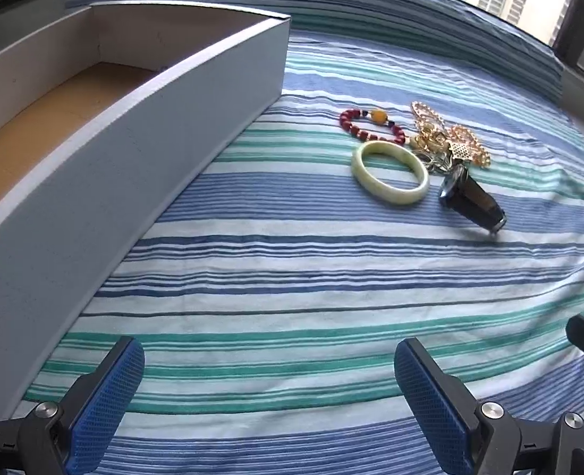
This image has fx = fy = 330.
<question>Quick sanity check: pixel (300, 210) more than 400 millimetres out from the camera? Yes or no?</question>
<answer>No.</answer>
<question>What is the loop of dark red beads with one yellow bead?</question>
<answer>It is a beaded bracelet.</answer>
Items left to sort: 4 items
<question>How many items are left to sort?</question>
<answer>4 items</answer>
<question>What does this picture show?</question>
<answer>Two gripper fingers reach over a striped cloth where some jewellery and a dark object lie near a large open box.</answer>
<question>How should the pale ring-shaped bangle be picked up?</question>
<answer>Gently, gripping it by its rim.</answer>
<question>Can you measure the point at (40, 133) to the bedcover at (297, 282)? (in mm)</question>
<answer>333 millimetres.</answer>
